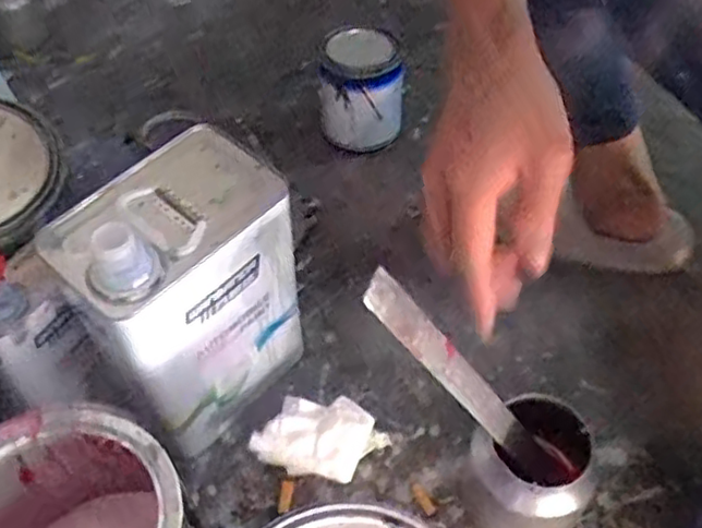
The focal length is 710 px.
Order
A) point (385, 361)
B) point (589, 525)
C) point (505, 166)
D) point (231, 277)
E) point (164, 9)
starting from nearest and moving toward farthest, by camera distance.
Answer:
point (505, 166) → point (231, 277) → point (589, 525) → point (385, 361) → point (164, 9)

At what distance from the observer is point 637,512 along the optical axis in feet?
2.072

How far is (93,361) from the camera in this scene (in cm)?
58.8

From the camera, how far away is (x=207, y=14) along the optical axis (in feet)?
3.669

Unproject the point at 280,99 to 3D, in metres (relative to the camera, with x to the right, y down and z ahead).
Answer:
(-0.098, -0.228, 0.989)

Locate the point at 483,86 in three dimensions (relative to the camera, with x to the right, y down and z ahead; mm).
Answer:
(74, -99, 398)

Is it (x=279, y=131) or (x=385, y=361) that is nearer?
(x=385, y=361)

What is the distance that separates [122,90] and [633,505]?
34.34 inches

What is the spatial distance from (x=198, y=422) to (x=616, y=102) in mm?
504

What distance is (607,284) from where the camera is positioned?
75.2cm

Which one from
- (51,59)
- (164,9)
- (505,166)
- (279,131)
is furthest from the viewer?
(164,9)

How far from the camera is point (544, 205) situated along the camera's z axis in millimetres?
383

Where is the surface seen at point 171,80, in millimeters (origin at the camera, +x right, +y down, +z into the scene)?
(-259, -266, 1030)

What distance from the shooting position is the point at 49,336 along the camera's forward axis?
0.551 meters

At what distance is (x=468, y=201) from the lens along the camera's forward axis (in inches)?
15.10

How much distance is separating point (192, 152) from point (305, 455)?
0.287m

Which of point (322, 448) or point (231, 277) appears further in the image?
point (322, 448)

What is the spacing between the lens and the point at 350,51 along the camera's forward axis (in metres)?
0.896

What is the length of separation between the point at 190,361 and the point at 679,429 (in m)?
0.470

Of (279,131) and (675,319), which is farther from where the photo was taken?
(279,131)

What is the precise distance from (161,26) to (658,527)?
1.037m

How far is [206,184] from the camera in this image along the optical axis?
52.4 cm

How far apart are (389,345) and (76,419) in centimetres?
33.0
